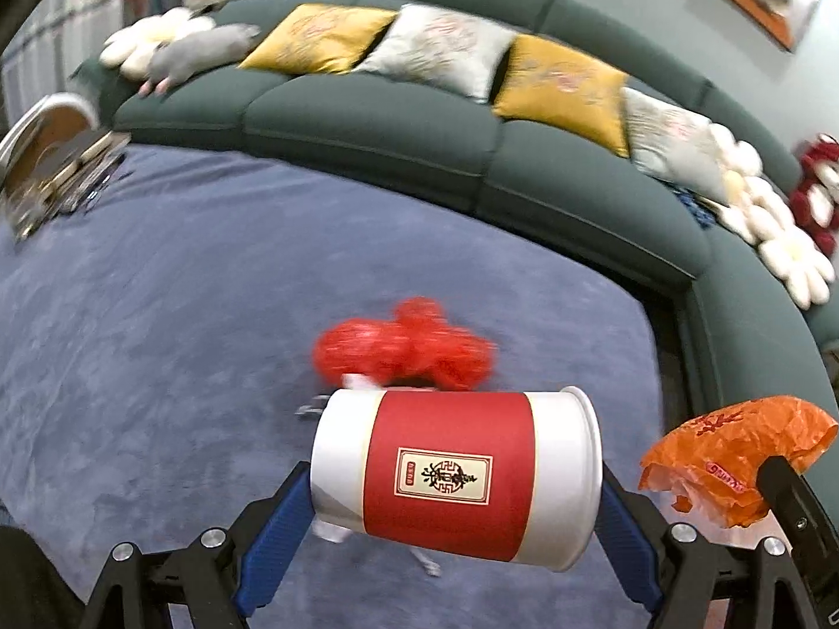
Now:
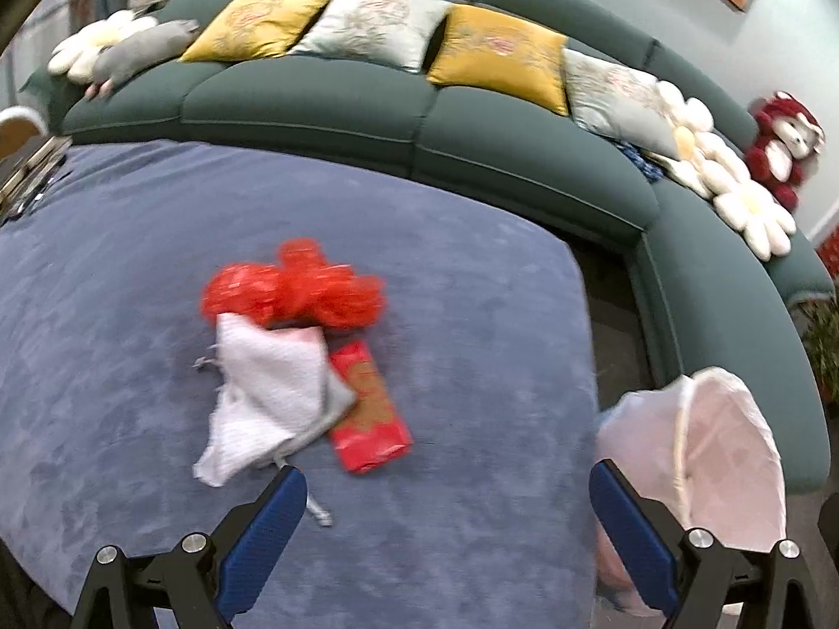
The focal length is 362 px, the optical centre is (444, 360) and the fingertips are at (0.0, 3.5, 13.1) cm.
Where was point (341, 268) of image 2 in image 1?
[463, 333]
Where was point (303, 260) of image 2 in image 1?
[427, 322]
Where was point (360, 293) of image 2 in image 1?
[480, 359]
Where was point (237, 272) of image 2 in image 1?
[359, 330]
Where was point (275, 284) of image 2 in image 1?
[401, 347]
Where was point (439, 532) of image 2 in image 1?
[532, 581]
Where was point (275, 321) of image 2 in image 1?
[393, 381]
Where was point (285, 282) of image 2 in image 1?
[411, 345]
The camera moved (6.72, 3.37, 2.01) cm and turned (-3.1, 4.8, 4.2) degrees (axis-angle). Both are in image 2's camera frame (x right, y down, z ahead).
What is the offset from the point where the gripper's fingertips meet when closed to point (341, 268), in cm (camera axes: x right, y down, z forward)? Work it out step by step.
In image 1: (463, 333)
Lens distortion: small
Without the rotation = (463, 333) rotated by (3.1, -4.8, -4.2) degrees = (430, 313)
Shift in x = 430 − 341 = 89 px
Pixels from centre = 430 − 444 = -14 px
Depth = (focal length × move right − pixels from centre × move ahead) / shift = (362 × 6.72 − (-14) × 2.01) / 89 = (2432.64 − (-28.14)) / 89 = 2460.78 / 89 = 27.6 cm
Right of the camera ≈ -8.3 cm
Down from the camera ≈ -7.4 cm
From the fingertips = (right, down, depth) − fingertips = (-8.3, -7.4, 27.6) − (0.0, 3.5, 13.1) = (-8.3, -10.9, 14.5) cm
Would closing now pinch that exact spot? no
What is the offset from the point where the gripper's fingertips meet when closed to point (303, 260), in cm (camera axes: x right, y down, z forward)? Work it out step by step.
In image 1: (427, 322)
Lens distortion: too large to triangulate
Depth by eye ≈ 24.2 cm
Right of the camera ≈ -10.3 cm
Down from the camera ≈ -7.3 cm
From the fingertips = (right, down, depth) − fingertips = (-10.3, -7.3, 24.2) − (0.0, 3.5, 13.1) = (-10.3, -10.8, 11.1) cm
Would closing now pinch that exact spot? no
